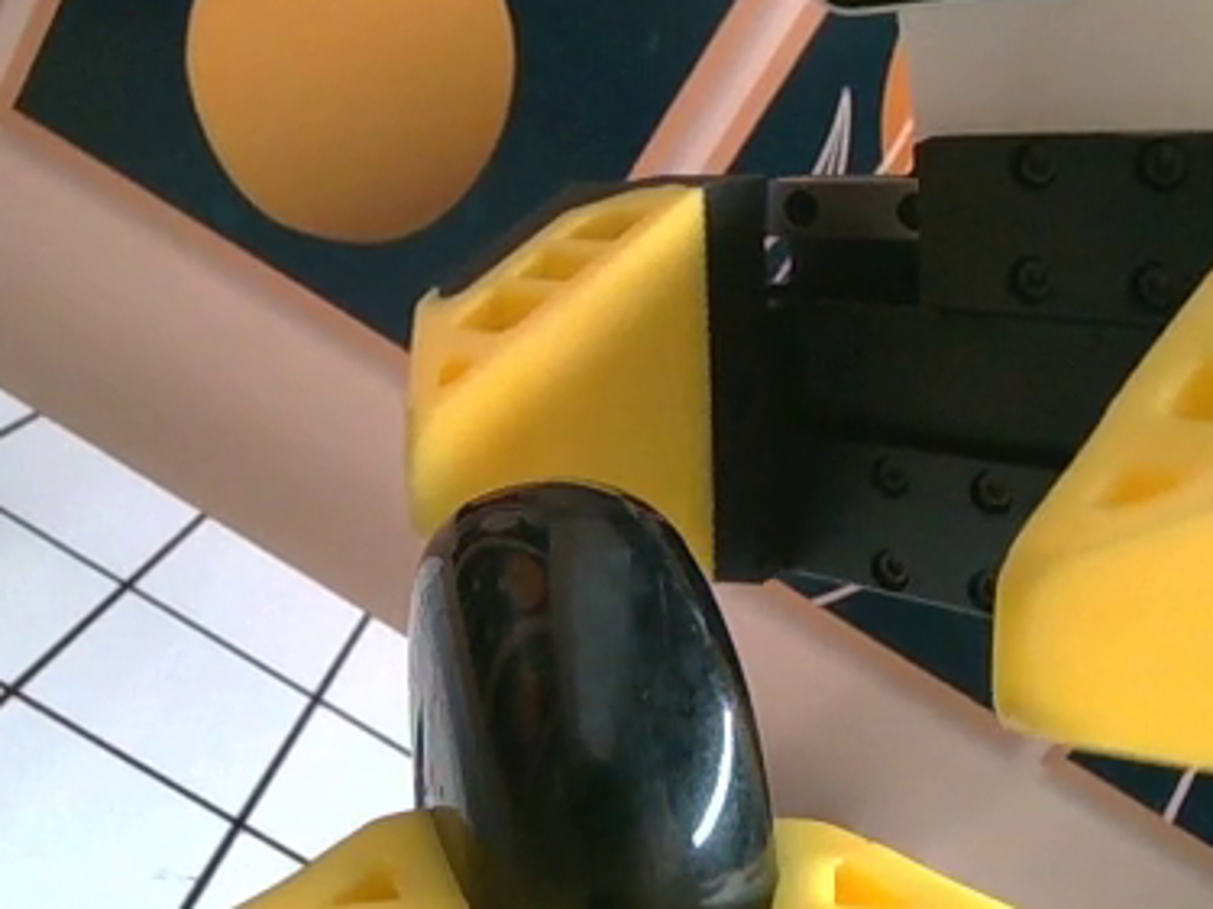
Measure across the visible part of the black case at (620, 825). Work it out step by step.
Physical span ≈ 2.0 cm
Edges: (445, 857), (769, 798)
Span in the image = √((769 − 445)² + (857 − 798)²) = 329 px
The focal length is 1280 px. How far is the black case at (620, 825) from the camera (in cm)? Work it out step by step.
Depth = focal length × physical span / span in the image = 1280 × 2.0 / 329 = 7.8 cm
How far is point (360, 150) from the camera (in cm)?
68.6
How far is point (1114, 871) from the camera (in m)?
0.76
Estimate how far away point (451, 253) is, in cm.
69.6
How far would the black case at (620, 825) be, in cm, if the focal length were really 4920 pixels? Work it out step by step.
Depth = focal length × physical span / span in the image = 4920 × 2.0 / 329 = 29.9 cm
